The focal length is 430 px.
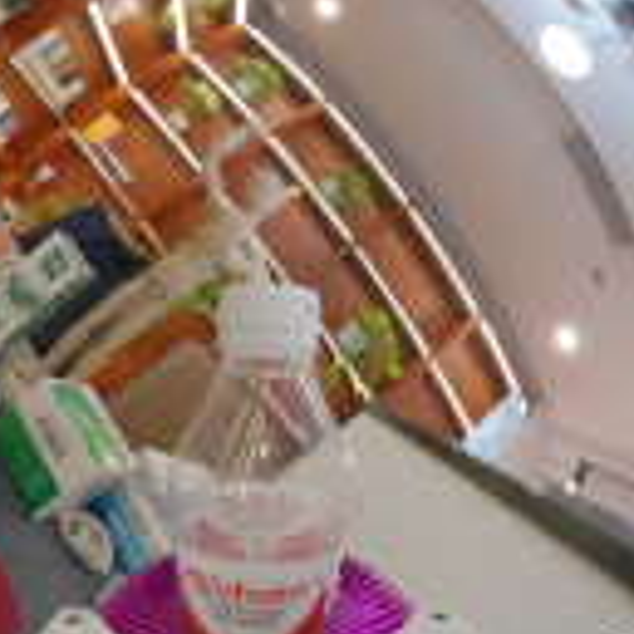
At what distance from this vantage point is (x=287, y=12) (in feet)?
7.00

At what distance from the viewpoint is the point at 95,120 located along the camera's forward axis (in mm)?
2100

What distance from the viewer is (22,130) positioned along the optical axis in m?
1.95

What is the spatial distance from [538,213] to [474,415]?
140.0 cm

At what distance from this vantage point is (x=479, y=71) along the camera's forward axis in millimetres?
1517

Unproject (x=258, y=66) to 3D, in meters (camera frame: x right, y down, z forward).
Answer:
(-0.277, -1.490, 2.200)

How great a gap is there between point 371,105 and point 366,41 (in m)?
0.45

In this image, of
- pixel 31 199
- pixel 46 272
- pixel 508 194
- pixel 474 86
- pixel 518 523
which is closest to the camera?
pixel 46 272

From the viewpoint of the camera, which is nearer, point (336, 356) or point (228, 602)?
point (228, 602)

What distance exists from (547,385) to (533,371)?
0.14 metres

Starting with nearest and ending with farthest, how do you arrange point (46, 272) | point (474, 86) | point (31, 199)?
point (46, 272), point (474, 86), point (31, 199)

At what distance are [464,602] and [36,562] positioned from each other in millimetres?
513

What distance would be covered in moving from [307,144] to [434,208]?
0.83 m

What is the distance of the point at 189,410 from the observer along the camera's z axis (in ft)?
3.01

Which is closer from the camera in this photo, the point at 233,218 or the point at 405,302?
the point at 233,218

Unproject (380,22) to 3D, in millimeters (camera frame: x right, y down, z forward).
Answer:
(380, -1464, 1716)

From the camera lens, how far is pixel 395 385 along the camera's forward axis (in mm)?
2375

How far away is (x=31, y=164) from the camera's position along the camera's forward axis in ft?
6.73

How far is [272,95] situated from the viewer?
7.388 feet

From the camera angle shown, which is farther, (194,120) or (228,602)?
(194,120)

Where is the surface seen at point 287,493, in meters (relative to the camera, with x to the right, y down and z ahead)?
(-0.006, 0.039, 0.089)

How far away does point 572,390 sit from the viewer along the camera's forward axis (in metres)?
2.26

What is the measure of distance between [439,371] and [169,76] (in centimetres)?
243.6
